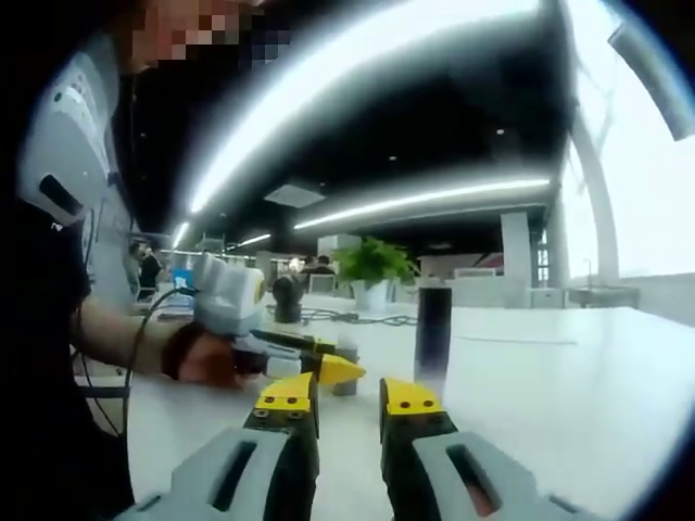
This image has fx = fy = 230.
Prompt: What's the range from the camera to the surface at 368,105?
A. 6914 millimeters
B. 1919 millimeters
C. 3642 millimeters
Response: B. 1919 millimeters

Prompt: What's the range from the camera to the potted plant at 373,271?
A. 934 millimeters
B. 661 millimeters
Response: A. 934 millimeters

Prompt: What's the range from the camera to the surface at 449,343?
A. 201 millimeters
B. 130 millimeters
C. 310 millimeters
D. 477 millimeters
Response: A. 201 millimeters

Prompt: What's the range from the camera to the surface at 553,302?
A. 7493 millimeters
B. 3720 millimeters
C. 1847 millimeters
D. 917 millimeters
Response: C. 1847 millimeters

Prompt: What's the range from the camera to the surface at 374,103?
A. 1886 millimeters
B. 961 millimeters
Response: A. 1886 millimeters

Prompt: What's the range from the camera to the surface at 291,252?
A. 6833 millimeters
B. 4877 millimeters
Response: B. 4877 millimeters

